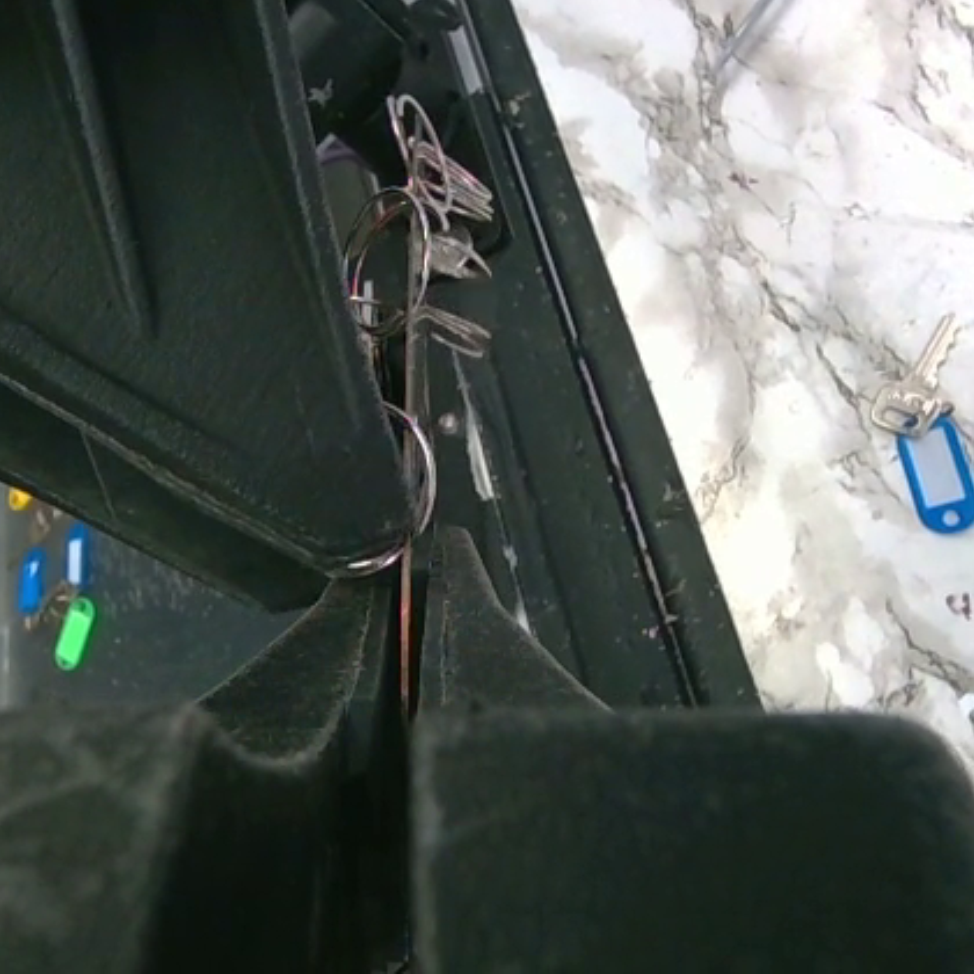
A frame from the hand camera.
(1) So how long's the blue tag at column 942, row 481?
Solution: 1.6 inches.
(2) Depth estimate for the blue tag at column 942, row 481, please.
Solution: 13.9 inches.
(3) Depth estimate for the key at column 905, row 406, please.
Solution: 14.5 inches.
